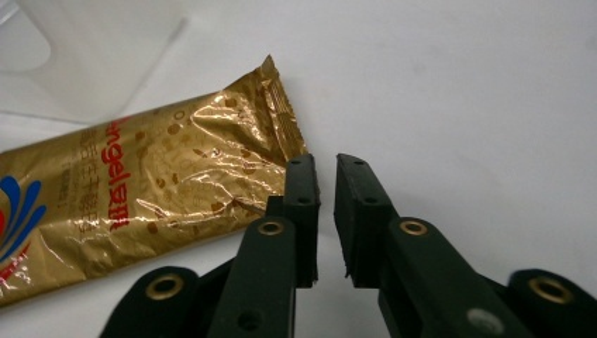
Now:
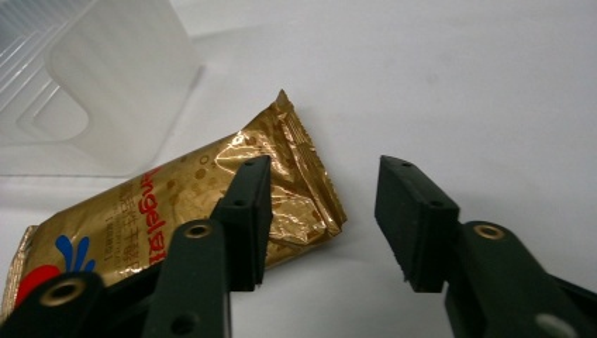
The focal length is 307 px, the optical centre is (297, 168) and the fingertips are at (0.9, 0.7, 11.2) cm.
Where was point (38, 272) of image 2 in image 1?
out of view
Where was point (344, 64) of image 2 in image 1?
[335, 39]
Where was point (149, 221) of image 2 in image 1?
[112, 172]
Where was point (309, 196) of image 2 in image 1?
[284, 166]
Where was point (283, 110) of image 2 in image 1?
[268, 77]
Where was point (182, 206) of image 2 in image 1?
[150, 160]
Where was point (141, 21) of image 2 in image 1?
out of view
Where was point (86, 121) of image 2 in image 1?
[48, 55]
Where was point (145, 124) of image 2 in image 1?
[116, 70]
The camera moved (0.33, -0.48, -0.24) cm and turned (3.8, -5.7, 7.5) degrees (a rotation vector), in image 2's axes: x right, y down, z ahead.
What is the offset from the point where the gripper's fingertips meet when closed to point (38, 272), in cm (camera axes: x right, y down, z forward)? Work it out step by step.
Same point in image 1: out of view, so can't triangulate
Estimated depth ≈ 15.9 cm
Right of the camera ≈ -13.6 cm
Down from the camera ≈ 5.4 cm
From the fingertips = (right, down, depth) - fingertips = (-13.6, 5.4, 15.9) - (0.9, 0.7, 11.2) = (-14.5, 4.7, 4.7) cm
If I closed now, would that point be between the fingertips? no
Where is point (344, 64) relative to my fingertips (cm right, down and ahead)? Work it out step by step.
Same point in image 1: (335, 39)
Lens distortion: small
Corrected for the turn = (335, 39) rotated by (-3.8, 5.7, -7.5) degrees = (349, 55)
Shift in y = 55 - 64 = -9 px, too small to triangulate
Estimated depth ≈ 21.1 cm
Right of the camera = (x - centre x) · depth / focal length = (344 - 297) · 21.1 / 307 = 3.2 cm
Down from the camera = (y - centre y) · depth / focal length = (64 - 168) · 21.1 / 307 = -7.1 cm
From the fingertips = (right, down, depth) - fingertips = (3.2, -7.1, 21.1) - (0.9, 0.7, 11.2) = (2.3, -7.8, 9.9) cm
If I closed now, would that point be between the fingertips? no
